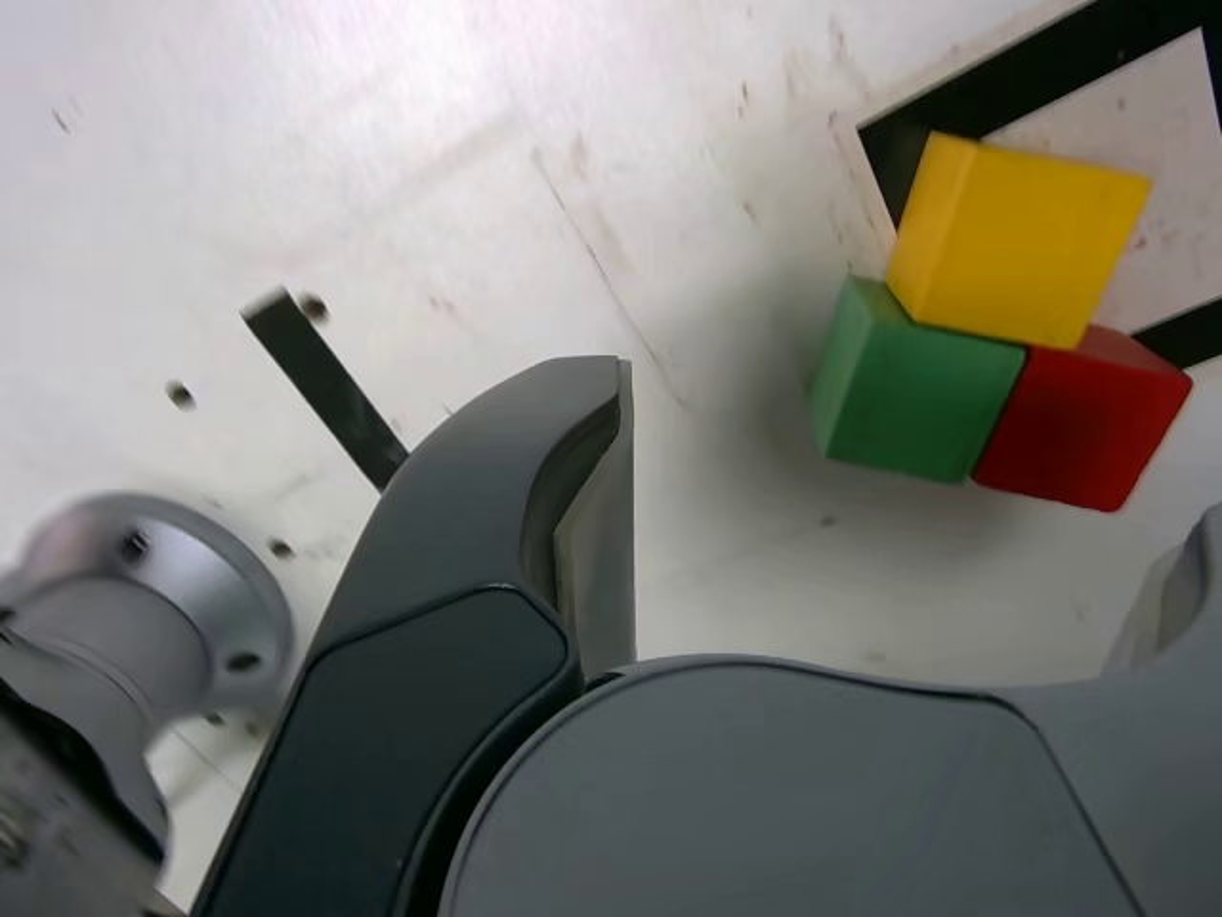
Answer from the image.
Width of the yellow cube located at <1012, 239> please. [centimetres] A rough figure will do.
Roughly 5 cm
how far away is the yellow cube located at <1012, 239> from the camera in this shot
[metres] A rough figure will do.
Roughly 0.17 m
